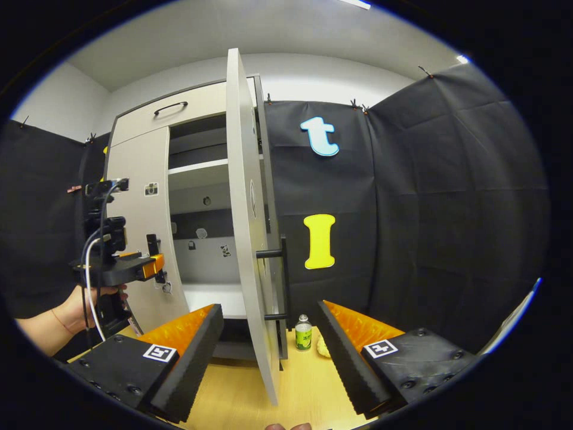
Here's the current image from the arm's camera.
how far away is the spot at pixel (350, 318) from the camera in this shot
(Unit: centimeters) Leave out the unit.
9.8
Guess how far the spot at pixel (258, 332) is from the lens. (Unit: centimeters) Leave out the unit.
9.1
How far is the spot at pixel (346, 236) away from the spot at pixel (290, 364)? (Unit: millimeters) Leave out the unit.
370
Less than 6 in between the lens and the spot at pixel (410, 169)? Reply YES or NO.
NO
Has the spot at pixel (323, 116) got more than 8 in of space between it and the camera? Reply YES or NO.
YES
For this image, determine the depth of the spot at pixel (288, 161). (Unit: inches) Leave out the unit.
18.7
